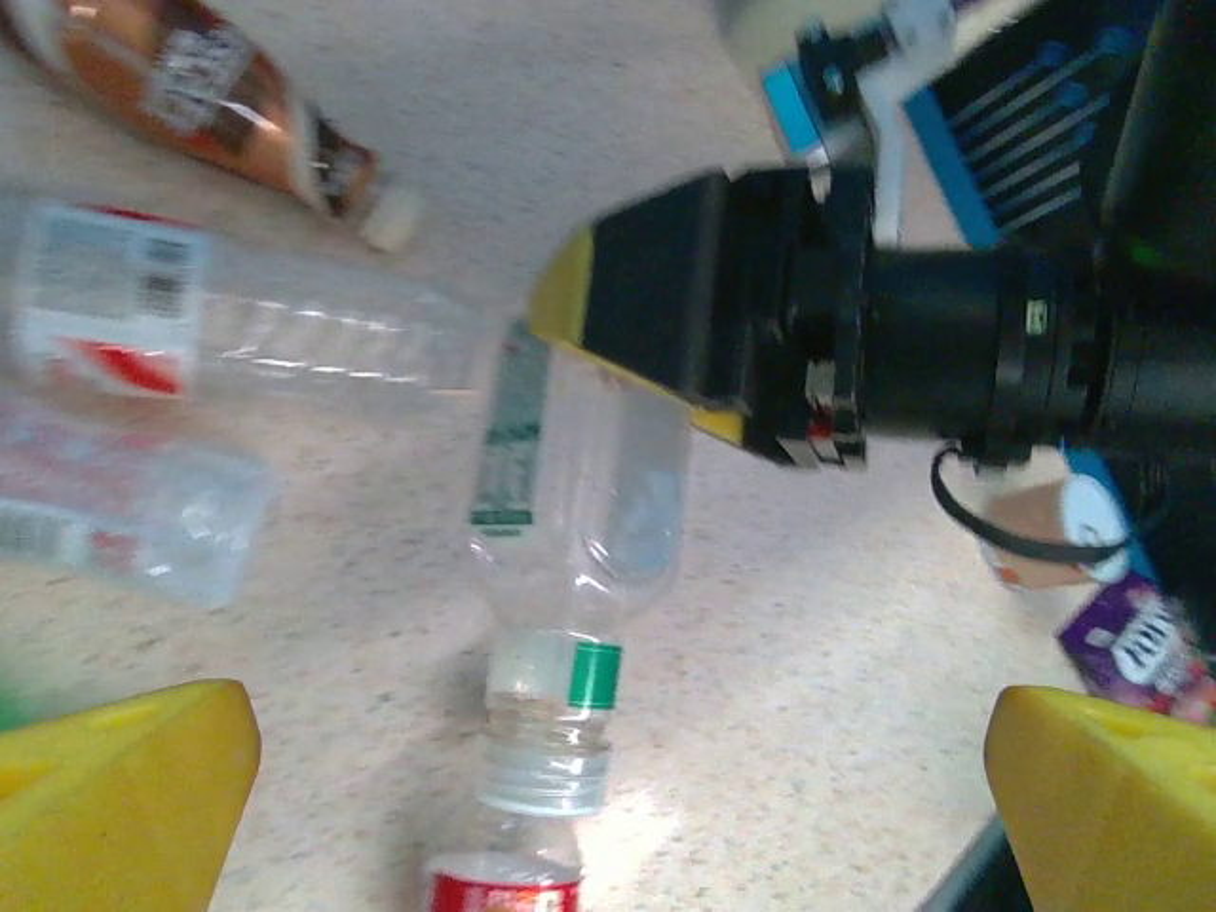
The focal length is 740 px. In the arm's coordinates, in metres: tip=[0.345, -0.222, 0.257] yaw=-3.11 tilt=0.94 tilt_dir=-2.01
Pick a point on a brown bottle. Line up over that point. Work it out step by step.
Brown bottle: at (200, 86)
Spot straight below the gripper: (303, 711)
Gap right in the image: about -0.076 m
Gap up in the image: about 0.225 m
Image right, in the arm's axes = (cos(yaw), sin(yaw)) = (cos(-3.11), sin(-3.11)) = (-1.000, -0.032)
Image up, in the arm's axes = (-sin(yaw), cos(yaw)) = (0.032, -1.000)
Move = gap right * image right + gap up * image up = -0.076 * (-1.000, -0.032) + 0.225 * (0.032, -1.000) = (0.083, -0.223) m
Goal = tip + move = (0.345, -0.222) + (0.083, -0.223) = (0.428, -0.445) m
Distance to move = sqrt(0.083^2 + (-0.223)^2) = 0.238 m
Lined up to begin with (within 0.02 m)? 0.238 >= 0.02, so no
